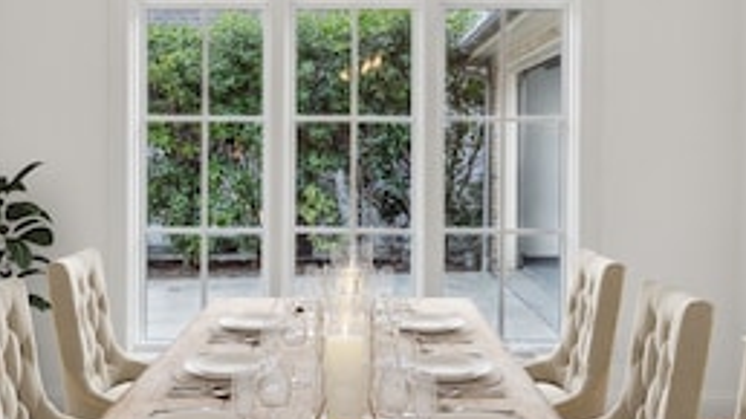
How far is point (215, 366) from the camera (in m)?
2.482
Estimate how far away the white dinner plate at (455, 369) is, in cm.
250.2
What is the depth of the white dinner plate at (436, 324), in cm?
302.9
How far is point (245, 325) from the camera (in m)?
3.016
